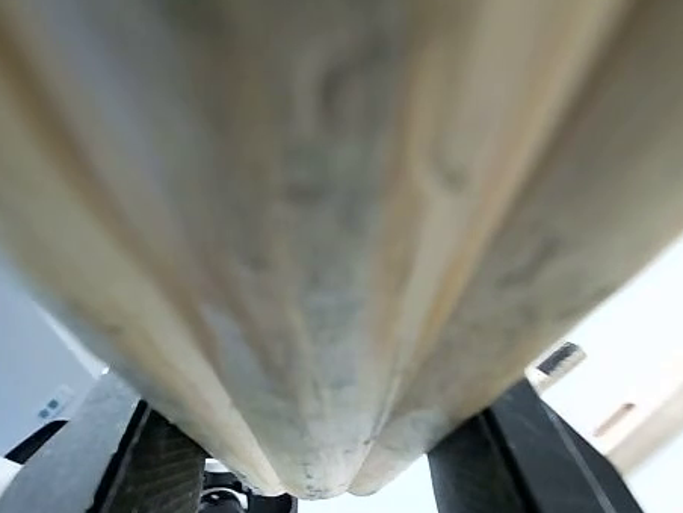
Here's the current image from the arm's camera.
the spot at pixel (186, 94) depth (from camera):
4.1 centimeters.
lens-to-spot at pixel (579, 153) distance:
4.6 centimeters.
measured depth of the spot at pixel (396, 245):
5.1 centimeters.
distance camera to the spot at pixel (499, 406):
6.5 centimeters.
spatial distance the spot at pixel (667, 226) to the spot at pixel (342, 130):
3.7 centimeters.
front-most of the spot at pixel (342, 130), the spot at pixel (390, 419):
The spot at pixel (342, 130).
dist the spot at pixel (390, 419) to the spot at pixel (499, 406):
1.6 centimeters.
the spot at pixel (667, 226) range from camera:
5.2 centimeters.
